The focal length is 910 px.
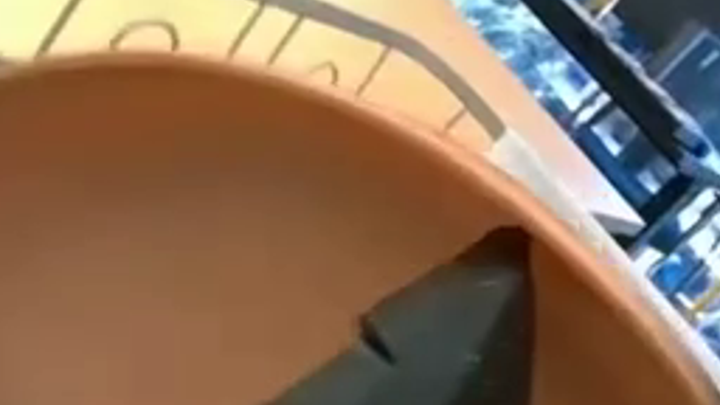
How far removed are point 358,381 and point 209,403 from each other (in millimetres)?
75

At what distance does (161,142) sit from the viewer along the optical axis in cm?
12.9

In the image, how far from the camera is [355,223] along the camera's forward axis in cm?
12.4

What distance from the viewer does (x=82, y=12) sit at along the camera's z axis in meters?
0.60

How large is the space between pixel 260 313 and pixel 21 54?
422 mm

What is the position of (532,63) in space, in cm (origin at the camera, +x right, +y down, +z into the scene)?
(56.9, -45.6, 293.4)

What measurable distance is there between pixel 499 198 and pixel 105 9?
558mm

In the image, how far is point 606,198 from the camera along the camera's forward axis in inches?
52.54

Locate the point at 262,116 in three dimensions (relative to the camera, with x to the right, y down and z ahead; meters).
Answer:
(-0.012, -0.011, 0.122)

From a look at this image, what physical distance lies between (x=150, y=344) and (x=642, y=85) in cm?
204.9

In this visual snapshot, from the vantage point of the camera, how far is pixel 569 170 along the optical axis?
127.8 centimetres

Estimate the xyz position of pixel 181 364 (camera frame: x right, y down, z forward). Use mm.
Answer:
(-24, 23, 140)

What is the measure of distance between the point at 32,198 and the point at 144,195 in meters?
0.02

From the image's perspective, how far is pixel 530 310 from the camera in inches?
3.68

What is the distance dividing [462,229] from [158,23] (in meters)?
0.58

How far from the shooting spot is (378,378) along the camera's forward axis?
0.07 m

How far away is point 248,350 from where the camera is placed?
0.14 metres

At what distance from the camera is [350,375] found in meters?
0.07
